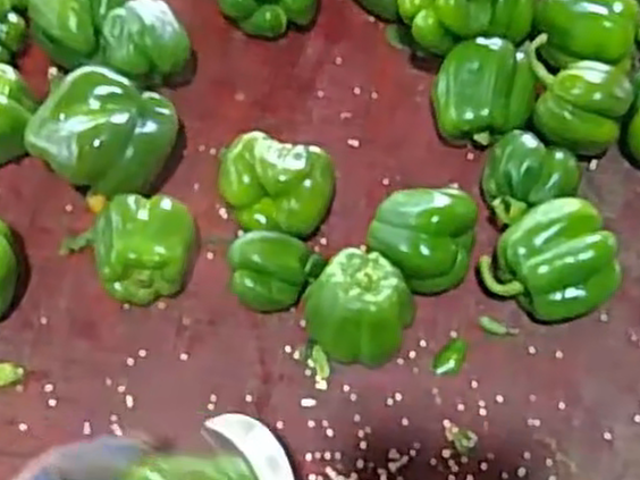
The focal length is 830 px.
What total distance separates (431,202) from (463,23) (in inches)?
5.82

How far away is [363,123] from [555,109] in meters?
0.16

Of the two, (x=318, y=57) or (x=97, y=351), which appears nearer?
(x=97, y=351)

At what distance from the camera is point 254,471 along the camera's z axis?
1.530 feet

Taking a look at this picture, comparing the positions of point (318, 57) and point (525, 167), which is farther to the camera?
point (318, 57)

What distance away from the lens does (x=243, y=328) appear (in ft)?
2.03

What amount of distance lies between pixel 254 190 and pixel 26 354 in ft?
0.67

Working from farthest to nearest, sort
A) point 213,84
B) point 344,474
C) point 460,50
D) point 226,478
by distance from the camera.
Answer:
point 213,84
point 460,50
point 344,474
point 226,478

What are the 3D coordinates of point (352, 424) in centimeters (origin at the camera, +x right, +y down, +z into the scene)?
(2.3, 13.0, 58.5)

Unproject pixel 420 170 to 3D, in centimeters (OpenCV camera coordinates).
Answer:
(8.2, -5.7, 67.9)

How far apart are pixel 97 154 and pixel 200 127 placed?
110mm

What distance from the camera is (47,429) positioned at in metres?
0.59

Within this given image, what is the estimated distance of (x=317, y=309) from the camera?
569 mm

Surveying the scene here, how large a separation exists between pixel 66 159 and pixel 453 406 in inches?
12.95

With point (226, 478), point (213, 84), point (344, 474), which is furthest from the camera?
point (213, 84)

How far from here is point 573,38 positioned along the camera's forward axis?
2.145ft

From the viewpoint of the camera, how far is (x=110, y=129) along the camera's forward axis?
611mm

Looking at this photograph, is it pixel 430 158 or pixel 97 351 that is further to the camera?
pixel 430 158

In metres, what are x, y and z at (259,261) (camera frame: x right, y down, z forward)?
(-0.042, 0.015, 0.587)

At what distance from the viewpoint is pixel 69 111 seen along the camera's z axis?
0.62 meters

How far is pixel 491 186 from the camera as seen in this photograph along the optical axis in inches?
24.55

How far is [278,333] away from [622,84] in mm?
322

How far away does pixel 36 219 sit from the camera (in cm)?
66.0
